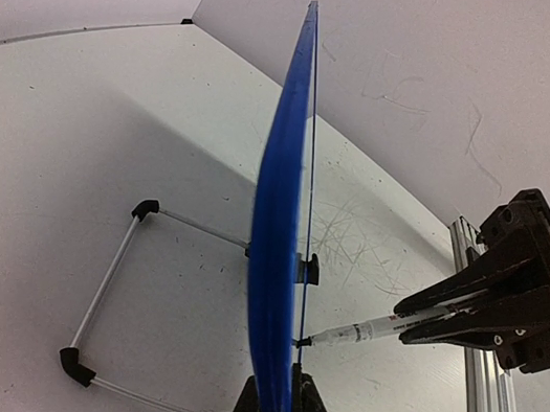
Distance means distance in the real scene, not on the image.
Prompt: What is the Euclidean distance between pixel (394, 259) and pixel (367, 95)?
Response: Approx. 36.6 centimeters

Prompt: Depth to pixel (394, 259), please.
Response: Approx. 46.6 centimeters

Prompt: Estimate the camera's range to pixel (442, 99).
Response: Approx. 62.9 centimeters

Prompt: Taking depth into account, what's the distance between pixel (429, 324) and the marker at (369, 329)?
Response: Approx. 3.3 centimeters

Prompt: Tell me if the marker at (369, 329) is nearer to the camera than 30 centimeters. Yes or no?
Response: Yes

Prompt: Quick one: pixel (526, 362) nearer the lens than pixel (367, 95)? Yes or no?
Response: Yes

